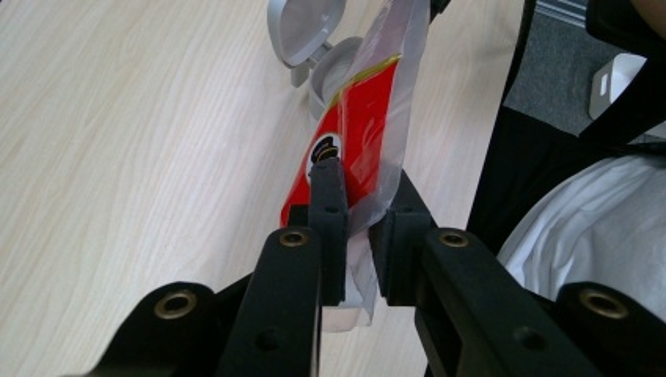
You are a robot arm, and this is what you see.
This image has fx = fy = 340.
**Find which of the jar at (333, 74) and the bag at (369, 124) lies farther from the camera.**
jar

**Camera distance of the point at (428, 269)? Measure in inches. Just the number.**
3.0

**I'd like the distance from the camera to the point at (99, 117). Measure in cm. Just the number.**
37.4

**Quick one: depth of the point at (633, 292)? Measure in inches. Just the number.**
12.3

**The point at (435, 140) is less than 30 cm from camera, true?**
no

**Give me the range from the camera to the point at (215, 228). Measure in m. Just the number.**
0.353

